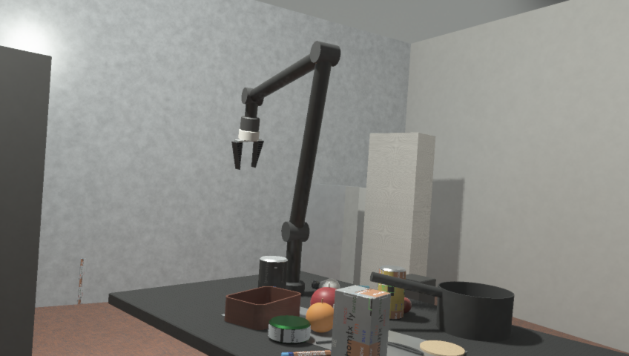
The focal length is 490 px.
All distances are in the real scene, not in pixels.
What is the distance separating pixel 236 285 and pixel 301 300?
23.4 centimetres

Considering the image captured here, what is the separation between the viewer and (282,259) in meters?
1.29

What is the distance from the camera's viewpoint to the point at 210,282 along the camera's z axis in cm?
146.0

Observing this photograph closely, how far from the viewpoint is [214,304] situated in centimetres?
121.9

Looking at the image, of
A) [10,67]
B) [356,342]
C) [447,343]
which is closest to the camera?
[356,342]

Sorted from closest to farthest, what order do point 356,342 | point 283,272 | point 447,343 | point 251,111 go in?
point 356,342 → point 447,343 → point 283,272 → point 251,111

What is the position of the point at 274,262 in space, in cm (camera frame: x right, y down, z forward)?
(-10.4, 21.6, 126.0)

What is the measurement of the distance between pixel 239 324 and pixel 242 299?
89 millimetres

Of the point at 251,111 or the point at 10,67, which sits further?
the point at 10,67

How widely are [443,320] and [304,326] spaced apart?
0.35m

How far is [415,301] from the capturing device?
54.72 inches

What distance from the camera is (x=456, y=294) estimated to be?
1.09 m

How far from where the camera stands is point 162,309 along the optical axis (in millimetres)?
1145

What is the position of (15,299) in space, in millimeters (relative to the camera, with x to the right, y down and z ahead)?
(-1498, 608, 2467)

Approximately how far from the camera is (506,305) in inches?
42.43

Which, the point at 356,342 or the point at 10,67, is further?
the point at 10,67

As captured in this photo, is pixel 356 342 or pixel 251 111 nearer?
pixel 356 342

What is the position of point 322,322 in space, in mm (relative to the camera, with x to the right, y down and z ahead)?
(16, 300, 1022)

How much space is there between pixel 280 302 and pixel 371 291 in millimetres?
272

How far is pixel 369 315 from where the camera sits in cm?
83.9

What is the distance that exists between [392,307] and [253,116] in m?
0.83

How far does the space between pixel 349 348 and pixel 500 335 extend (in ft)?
1.33

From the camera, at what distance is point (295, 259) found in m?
1.36
